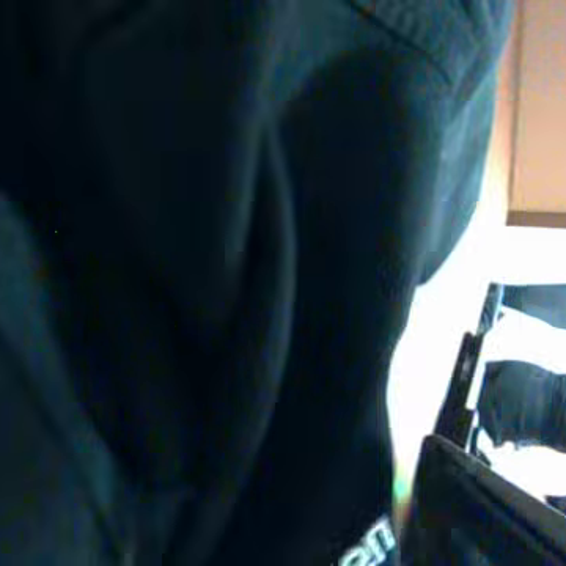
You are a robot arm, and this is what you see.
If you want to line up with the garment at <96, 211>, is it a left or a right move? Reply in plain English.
Pretty sure it's left.
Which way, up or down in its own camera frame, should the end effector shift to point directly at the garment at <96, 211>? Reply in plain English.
Should be up.
